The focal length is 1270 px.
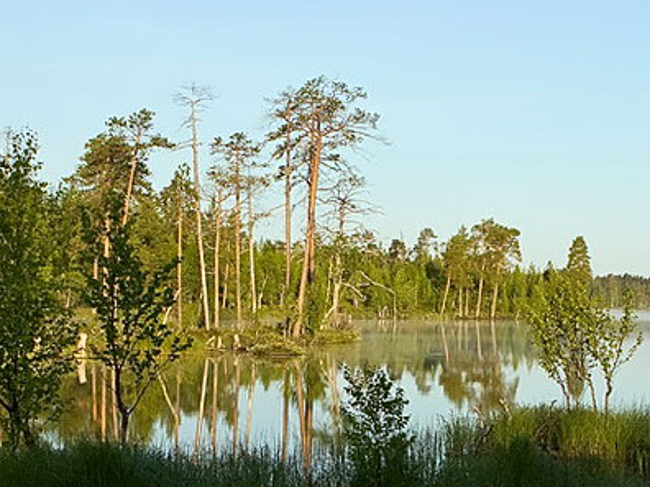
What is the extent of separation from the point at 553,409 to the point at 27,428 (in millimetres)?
9319

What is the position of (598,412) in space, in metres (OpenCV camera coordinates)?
(4.15, 2.57, 19.08)

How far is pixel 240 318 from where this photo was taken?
56971mm

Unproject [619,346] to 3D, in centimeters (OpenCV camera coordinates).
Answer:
(506, 178, 2169)

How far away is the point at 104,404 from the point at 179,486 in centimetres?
1862

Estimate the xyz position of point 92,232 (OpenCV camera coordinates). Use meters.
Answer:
(-2.84, -0.13, 15.60)

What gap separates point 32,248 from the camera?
47.2ft

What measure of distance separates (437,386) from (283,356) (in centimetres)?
1432

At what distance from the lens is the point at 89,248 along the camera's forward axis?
16.3 metres

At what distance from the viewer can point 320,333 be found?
56892 mm

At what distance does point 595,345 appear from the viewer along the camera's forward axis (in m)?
22.3

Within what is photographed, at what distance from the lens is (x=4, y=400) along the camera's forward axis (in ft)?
46.0

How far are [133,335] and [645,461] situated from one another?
7093 mm

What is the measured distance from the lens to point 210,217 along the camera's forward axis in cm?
6783

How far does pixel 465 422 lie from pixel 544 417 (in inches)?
57.3

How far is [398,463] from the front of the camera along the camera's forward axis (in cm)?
1163

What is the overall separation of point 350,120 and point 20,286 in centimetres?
3908

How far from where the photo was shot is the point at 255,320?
2192 inches
